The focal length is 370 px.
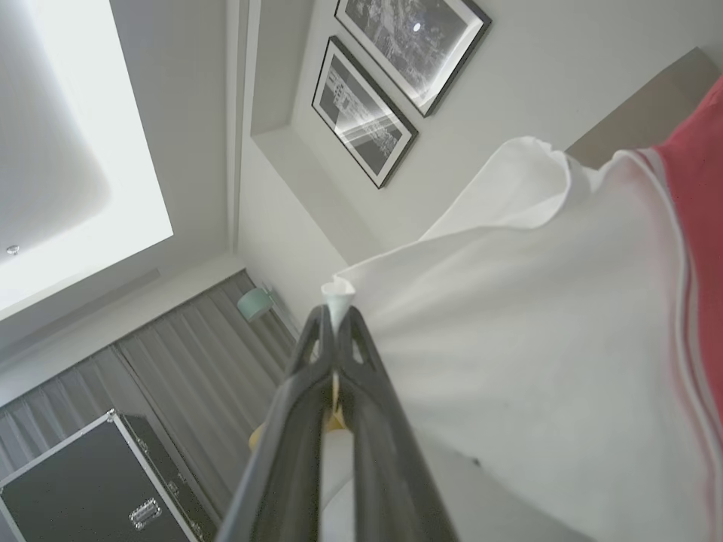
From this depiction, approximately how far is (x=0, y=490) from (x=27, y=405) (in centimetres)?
136.5

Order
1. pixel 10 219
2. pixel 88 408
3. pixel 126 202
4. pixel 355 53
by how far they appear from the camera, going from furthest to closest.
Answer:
pixel 88 408 → pixel 126 202 → pixel 10 219 → pixel 355 53

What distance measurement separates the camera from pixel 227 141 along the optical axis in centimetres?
241.4

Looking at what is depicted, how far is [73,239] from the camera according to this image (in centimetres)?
243.2

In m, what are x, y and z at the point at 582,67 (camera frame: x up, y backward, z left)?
(0.590, -1.110, -0.639)

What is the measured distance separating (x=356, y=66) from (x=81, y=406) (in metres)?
3.359

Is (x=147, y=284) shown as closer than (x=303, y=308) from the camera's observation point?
No

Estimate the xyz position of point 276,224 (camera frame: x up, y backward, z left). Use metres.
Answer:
(0.326, -2.568, 0.601)

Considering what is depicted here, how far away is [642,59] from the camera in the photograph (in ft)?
3.312

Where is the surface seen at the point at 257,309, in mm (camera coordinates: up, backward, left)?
(-337, -3124, 904)

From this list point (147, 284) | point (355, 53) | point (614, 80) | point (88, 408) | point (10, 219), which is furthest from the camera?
point (147, 284)

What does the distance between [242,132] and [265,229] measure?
0.753 metres

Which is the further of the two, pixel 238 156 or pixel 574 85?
pixel 238 156

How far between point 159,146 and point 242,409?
7.673 ft

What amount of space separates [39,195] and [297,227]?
4.989 ft

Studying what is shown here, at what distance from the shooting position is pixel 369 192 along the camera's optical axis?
205.2 centimetres

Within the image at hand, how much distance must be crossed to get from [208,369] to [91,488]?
1508 millimetres

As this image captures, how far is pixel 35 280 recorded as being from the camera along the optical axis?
8.040 feet

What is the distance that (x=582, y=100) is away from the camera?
1.153 meters

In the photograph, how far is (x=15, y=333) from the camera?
2.526 meters

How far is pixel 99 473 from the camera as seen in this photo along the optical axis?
1.874m

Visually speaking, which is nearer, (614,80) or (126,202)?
(614,80)

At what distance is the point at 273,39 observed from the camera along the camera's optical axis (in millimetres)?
1739
